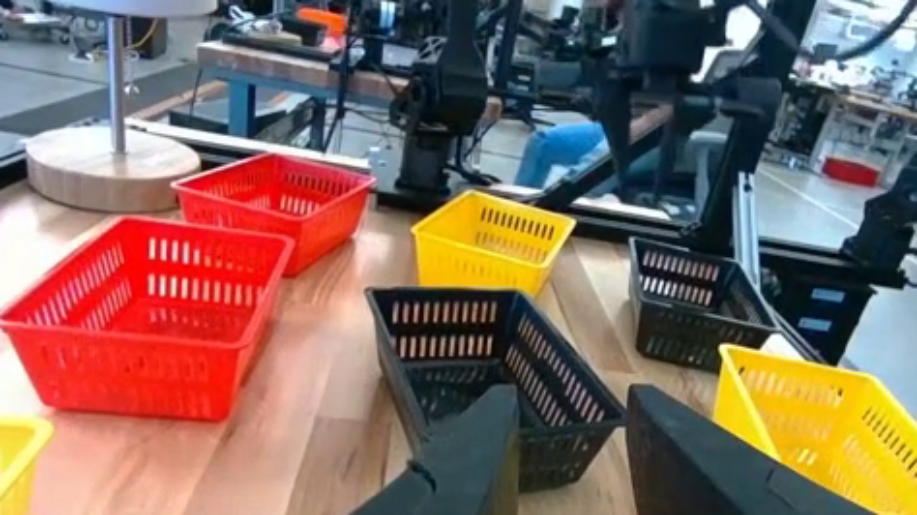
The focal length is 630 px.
lateral delta fingertips to the black basket at (469, 341)
Answer:
5.1 cm left
Find: distance between gripper tips and the red basket at (142, 314).
Answer:
around 42.4 cm
how much to nudge the hand left or right for the yellow basket at (817, 415)
Answer:
19.3 cm right
Report the distance the black basket at (469, 341) lies ahead of the fingertips along the gripper's heading.
Answer:
around 32.4 cm
